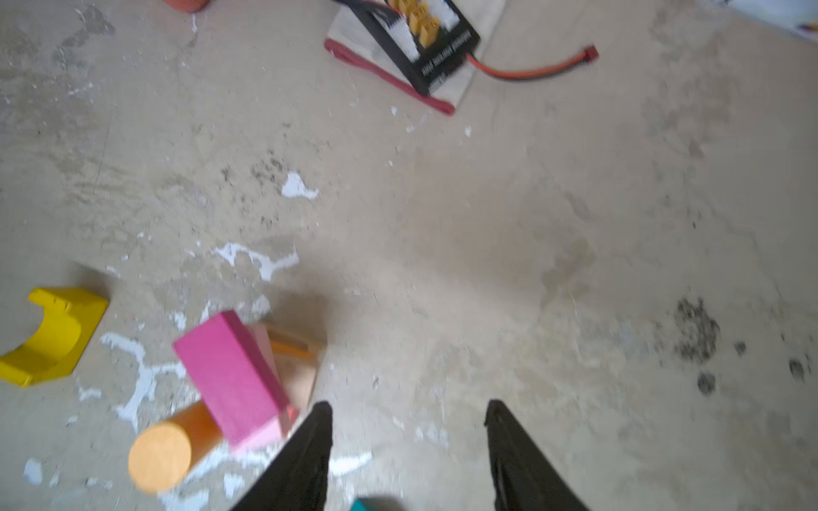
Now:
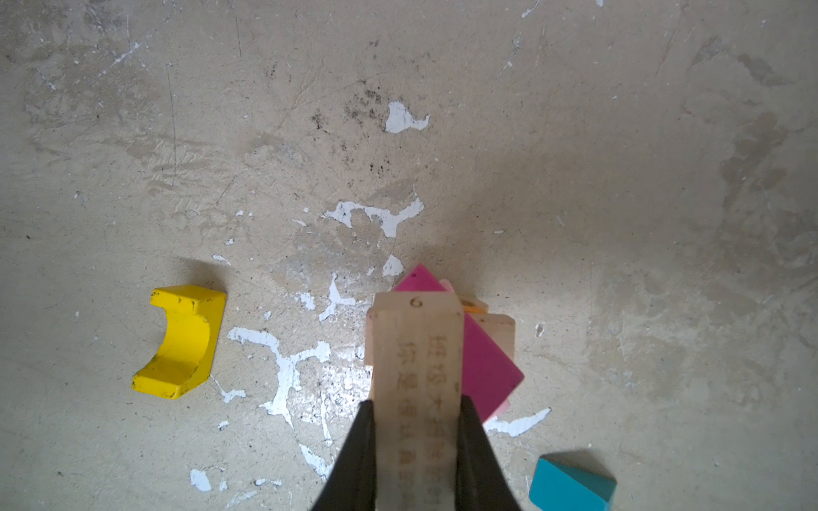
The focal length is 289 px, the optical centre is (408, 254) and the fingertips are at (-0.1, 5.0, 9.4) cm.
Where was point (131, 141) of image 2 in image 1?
[62, 157]
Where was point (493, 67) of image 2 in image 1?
[377, 163]
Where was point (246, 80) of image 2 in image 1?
[175, 131]
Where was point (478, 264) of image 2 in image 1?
[334, 316]
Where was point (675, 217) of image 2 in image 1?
[501, 308]
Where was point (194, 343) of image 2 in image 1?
[63, 339]
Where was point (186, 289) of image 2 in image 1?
[69, 291]
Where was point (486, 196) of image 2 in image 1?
[352, 262]
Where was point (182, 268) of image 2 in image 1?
[75, 271]
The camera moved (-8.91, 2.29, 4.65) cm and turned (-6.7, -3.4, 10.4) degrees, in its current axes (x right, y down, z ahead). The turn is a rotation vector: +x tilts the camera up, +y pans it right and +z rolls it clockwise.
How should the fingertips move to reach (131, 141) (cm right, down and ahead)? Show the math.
Match in image 1: (62, 157)
Lens distortion: small
Corrected for the turn = (62, 157) rotated by (6.7, 3.4, -10.4) degrees = (77, 188)
Shift in x = 77 - 131 = -54 px
Pixels from centre = 77 - 408 = -331 px
Depth = (focal length · move right - pixels from centre · move ahead) / shift = (289 · (-8.91) - (-331) · 4.65) / (-54) = (-2574.99 - (-1539.15)) / (-54) = -1035.84 / (-54) = 19.2 cm
Right of the camera ≈ -18.6 cm
Down from the camera ≈ -7.1 cm
Offset = (right, down, depth) - fingertips = (-18.6, -7.1, 19.2) - (-0.1, 5.0, 9.4) = (-18.5, -12.1, 9.8) cm
Between the fingers? no
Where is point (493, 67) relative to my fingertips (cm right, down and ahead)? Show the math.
Match in image 1: (377, 163)
Lens distortion: small
Corrected for the turn = (377, 163) rotated by (6.7, 3.4, -10.4) degrees = (374, 131)
Shift in x = 374 - 493 = -119 px
Pixels from centre = 374 - 408 = -34 px
Depth = (focal length · move right - pixels from centre · move ahead) / shift = (289 · (-8.91) - (-34) · 4.65) / (-119) = (-2574.99 - (-158.1)) / (-119) = -2416.89 / (-119) = 20.3 cm
Right of the camera ≈ 6.0 cm
Down from the camera ≈ -12.3 cm
Offset = (right, down, depth) - fingertips = (6.0, -12.3, 20.3) - (-0.1, 5.0, 9.4) = (6.1, -17.3, 10.9) cm
Between the fingers? no
